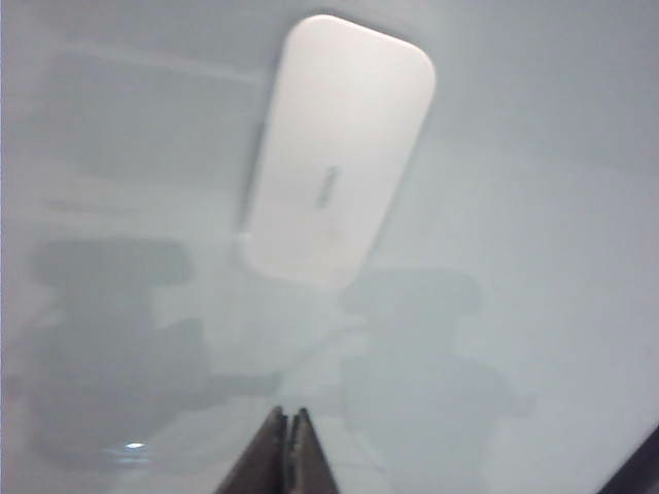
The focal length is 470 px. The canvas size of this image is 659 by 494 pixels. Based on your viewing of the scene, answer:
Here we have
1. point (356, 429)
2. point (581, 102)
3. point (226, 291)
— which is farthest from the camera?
point (356, 429)

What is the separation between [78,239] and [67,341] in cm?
8.5

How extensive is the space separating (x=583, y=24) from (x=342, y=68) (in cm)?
10.3

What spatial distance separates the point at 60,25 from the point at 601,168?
25.7cm

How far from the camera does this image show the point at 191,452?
1.235 feet

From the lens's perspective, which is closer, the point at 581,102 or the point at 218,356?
the point at 581,102

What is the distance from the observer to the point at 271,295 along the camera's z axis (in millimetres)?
283

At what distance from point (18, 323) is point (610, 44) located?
35.3 cm

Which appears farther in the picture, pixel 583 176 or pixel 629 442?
pixel 629 442

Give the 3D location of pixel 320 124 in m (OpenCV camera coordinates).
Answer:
(-0.007, -0.057, 0.221)

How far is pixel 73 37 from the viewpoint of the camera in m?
0.193

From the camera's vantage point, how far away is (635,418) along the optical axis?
1.208ft

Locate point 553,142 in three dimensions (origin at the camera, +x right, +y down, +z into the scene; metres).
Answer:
(0.107, -0.051, 0.231)

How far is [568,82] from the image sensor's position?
214 millimetres

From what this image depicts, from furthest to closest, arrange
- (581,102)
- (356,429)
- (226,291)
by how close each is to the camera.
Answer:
(356,429) > (226,291) > (581,102)

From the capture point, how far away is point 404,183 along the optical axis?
0.240 m

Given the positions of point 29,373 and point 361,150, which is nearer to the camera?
point 361,150

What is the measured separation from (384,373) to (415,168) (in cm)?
15.8

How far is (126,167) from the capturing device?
23.0 cm

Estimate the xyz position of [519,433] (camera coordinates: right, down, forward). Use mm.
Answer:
(148, 151, 377)

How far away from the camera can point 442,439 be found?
1.244 ft

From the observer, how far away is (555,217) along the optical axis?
10.13 inches

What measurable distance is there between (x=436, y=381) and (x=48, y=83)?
0.289 meters
